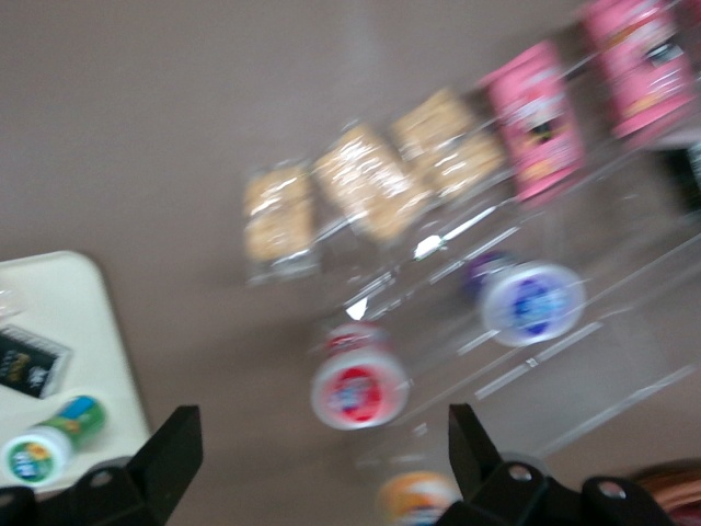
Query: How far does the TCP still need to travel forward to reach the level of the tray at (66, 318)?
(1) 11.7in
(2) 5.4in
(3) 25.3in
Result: 1
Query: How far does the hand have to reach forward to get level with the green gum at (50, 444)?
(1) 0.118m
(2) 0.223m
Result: 2
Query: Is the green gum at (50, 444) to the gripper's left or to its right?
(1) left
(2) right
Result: 1
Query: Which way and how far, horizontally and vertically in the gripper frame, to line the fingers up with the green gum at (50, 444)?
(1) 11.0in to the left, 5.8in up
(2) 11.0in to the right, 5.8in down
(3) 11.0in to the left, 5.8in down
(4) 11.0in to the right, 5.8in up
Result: 3
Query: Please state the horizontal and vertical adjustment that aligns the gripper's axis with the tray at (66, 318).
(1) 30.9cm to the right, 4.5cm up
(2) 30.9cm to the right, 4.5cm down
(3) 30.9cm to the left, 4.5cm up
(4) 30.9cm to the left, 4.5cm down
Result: 4
